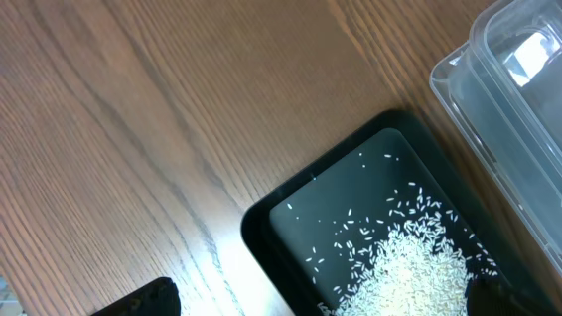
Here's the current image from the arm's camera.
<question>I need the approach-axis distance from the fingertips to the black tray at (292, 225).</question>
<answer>20.0 centimeters</answer>
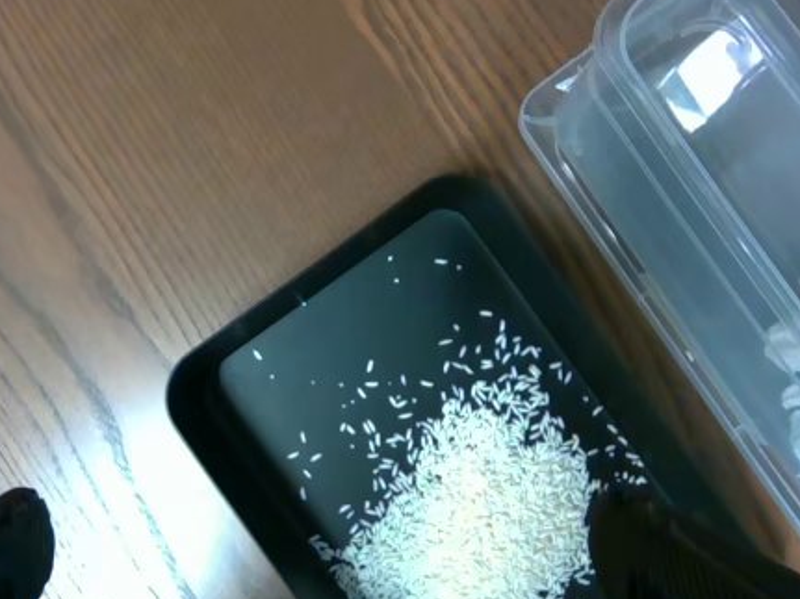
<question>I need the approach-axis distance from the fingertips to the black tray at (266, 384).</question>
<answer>20.2 centimeters</answer>
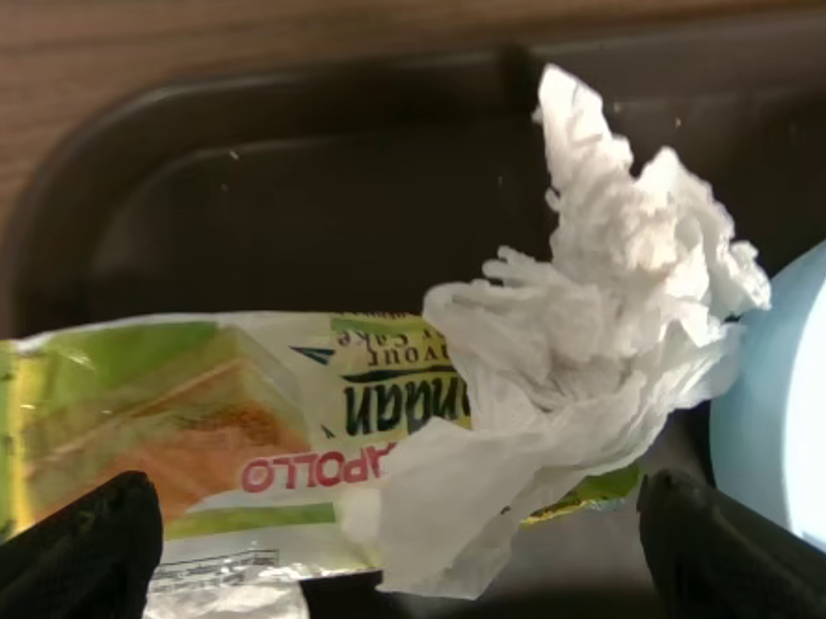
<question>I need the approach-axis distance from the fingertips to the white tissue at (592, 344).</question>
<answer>2.7 centimeters</answer>
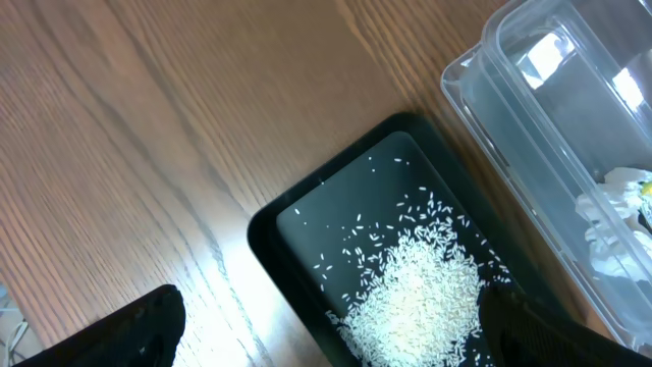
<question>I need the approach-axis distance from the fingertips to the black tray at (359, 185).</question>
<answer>21.8 centimeters</answer>
